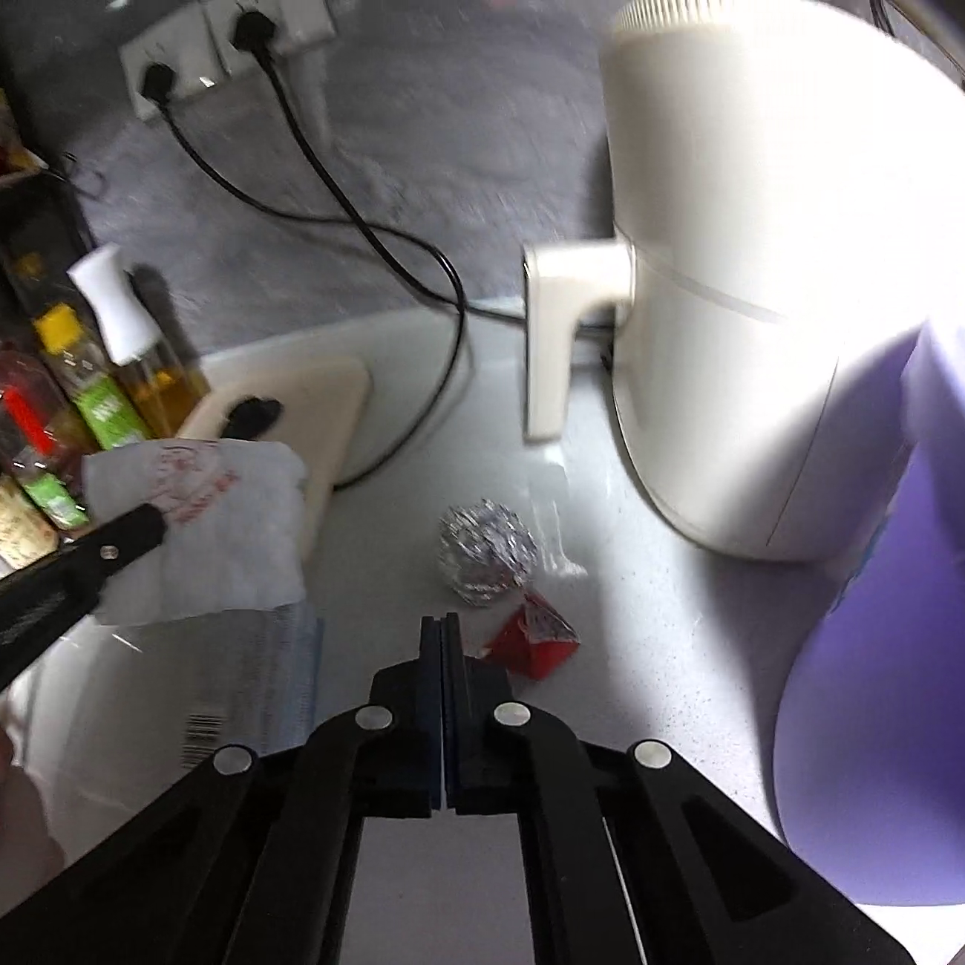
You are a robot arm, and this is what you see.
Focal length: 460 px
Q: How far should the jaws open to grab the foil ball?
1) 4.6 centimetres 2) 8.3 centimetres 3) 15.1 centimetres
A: 1
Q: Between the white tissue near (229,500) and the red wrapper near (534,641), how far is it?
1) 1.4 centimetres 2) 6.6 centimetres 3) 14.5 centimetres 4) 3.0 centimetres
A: 3
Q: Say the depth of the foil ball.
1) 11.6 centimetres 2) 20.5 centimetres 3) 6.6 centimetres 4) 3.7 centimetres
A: 2
